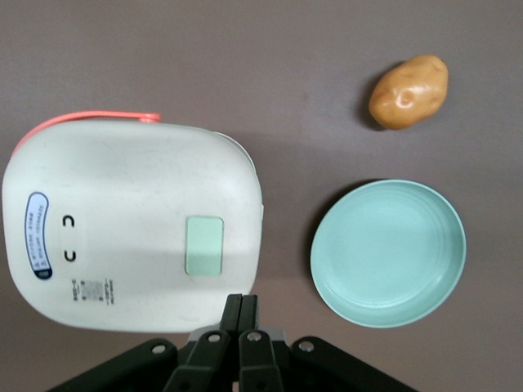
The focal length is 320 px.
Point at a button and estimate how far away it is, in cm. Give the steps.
Pixel: (205, 246)
Opposite edges: (186, 245), (222, 246)
Apparent size = √((222 − 186)² + (246 − 245)²) = 36 px
Real size ≈ 2.5 cm
Depth = focal length × real size / apparent size = 320 × 2.5 / 36 = 22.2 cm
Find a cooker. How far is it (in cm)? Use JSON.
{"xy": [131, 224], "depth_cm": 21.3}
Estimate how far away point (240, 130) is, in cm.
38.7
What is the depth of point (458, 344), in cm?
45.0
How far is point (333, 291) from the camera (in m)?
0.415
